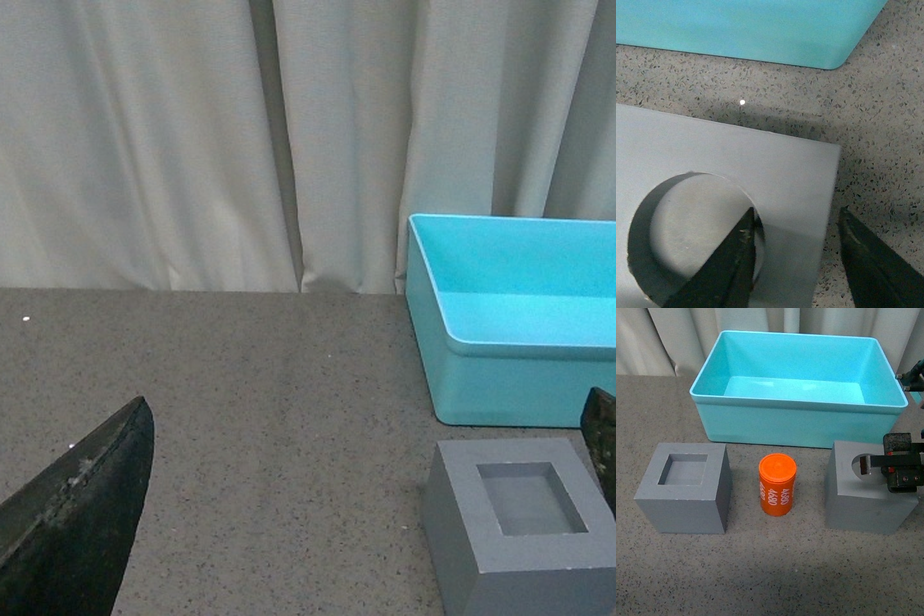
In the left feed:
Q: How much more forward travel do the fingers need to be level with the square-recess cube at pixel (463,564) (mm)?
A: about 101 millimetres
Q: In the wrist cam, what up/down offset separates the end effector's pointing axis from the square-recess cube at pixel (463,564) (mm)?
A: down by 201 millimetres
Q: How far left or right of the fingertips is the square-recess cube at pixel (463,564) (mm)?
A: right by 76 millimetres
